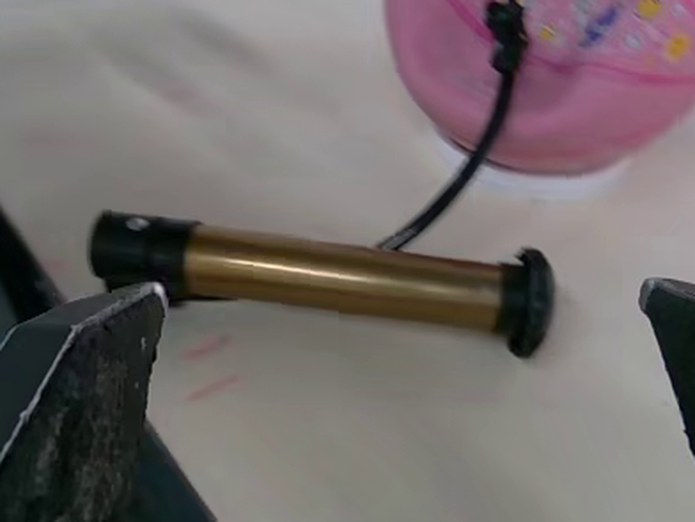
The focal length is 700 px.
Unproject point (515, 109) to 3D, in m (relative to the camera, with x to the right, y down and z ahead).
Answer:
(0.080, -0.072, 0.331)

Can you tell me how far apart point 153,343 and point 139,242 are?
0.666ft

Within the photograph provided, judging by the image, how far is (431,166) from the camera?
0.396m

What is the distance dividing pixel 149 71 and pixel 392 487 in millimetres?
353

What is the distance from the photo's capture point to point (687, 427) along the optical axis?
9.2 centimetres

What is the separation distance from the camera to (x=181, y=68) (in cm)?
48.7

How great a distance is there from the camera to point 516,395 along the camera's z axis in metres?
0.278

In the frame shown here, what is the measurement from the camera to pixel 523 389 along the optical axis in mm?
280

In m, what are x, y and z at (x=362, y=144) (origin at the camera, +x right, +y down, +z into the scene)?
(0.009, -0.069, 0.413)

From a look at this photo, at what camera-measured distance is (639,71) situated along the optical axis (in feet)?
0.997

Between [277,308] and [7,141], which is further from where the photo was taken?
[7,141]

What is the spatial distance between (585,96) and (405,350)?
140 mm

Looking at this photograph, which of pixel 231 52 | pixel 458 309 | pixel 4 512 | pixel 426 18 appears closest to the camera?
pixel 4 512

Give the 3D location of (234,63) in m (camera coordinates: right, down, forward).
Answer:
(-0.079, -0.140, 0.490)

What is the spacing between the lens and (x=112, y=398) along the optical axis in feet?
0.267

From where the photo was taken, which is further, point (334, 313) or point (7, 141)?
point (7, 141)

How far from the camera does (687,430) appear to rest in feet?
0.302

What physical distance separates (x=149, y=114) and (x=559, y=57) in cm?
25.4

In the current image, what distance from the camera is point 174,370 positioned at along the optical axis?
0.290m

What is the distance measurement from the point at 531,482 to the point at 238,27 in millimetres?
411

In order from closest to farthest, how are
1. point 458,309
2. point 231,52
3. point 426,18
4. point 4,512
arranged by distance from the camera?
point 4,512, point 458,309, point 426,18, point 231,52

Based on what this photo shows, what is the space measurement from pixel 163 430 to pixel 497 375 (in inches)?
5.34
